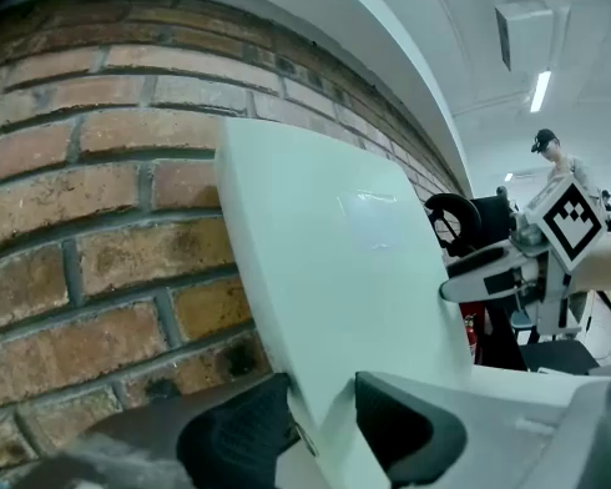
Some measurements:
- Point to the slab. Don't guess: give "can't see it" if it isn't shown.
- [338, 265]
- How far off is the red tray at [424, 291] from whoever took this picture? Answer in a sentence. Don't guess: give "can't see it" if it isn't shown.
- can't see it
